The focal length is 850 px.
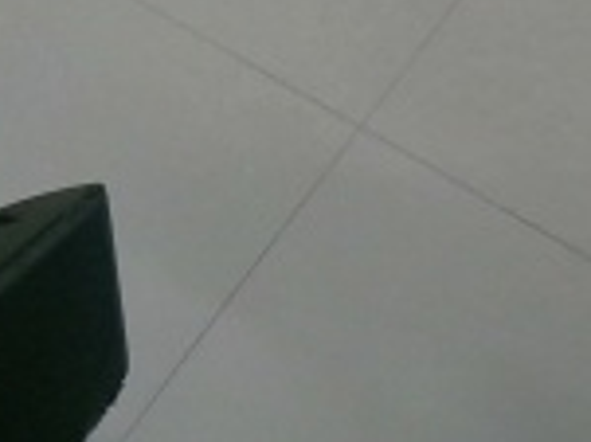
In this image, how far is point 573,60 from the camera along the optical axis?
0.182 metres

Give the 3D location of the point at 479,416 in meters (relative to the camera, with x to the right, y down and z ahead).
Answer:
(0.035, 0.037, 0.161)

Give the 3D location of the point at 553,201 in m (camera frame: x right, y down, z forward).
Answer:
(0.054, -0.004, 0.172)

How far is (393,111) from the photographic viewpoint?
0.619 feet

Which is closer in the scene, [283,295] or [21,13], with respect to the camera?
[283,295]

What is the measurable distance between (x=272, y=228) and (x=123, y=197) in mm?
35

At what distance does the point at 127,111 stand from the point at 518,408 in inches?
4.37

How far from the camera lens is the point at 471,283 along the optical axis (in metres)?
0.171

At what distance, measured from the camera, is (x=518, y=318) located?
0.166 m

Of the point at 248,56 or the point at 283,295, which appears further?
the point at 248,56

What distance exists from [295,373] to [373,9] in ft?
0.283

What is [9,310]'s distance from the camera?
67mm

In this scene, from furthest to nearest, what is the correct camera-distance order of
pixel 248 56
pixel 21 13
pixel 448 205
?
pixel 21 13
pixel 248 56
pixel 448 205

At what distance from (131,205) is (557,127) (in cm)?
9.5

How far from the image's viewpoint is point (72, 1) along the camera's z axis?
0.726 ft

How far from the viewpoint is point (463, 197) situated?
177 mm

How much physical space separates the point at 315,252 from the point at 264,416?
3.4 cm

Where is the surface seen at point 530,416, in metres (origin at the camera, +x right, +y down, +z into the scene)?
(0.045, 0.037, 0.159)

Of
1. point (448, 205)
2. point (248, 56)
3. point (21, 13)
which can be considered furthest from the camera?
point (21, 13)

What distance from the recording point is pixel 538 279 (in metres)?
0.167

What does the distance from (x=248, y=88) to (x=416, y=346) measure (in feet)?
0.237

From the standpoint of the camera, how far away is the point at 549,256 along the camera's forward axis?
0.552 ft
